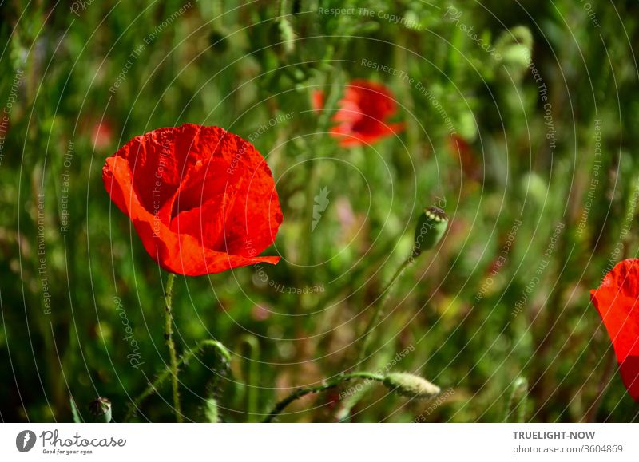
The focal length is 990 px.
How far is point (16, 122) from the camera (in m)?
0.48
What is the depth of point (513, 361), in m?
0.57
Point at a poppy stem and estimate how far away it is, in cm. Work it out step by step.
Pixel: (171, 343)
Endpoints: (169, 274), (177, 421)
Apparent size = √((177 − 169)² + (421 − 274)²) = 147 px
Physical size ≈ 5.6 cm
Distance from the camera = focal length × physical size ÷ apparent size = 990 × 5.6 ÷ 147 = 37.7 cm
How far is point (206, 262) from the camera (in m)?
0.36
